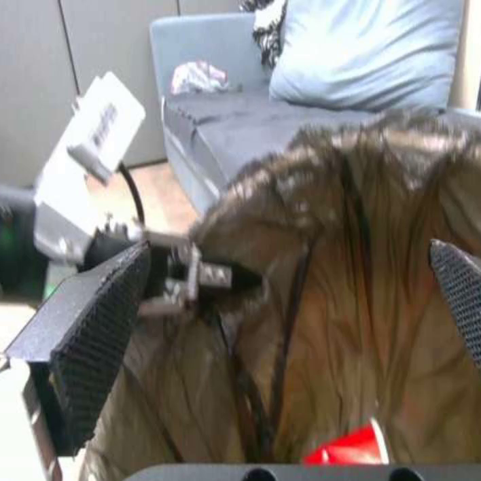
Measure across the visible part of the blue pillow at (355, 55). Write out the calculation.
Actual size ~ 57.8 cm
Edge pixels: (280, 55), (456, 55)
Size in the image = 456 - 280 = 176 px
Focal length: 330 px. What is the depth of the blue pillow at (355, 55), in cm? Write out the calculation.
Depth = focal length * actual size / size in the image = 330 * 57.8 / 176 = 108.4 cm
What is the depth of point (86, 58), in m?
1.579
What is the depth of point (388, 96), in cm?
96.1
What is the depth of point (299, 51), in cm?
115.9
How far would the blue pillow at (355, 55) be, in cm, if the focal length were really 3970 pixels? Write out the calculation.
Depth = focal length * actual size / size in the image = 3970 * 57.8 / 176 = 1303.8 cm
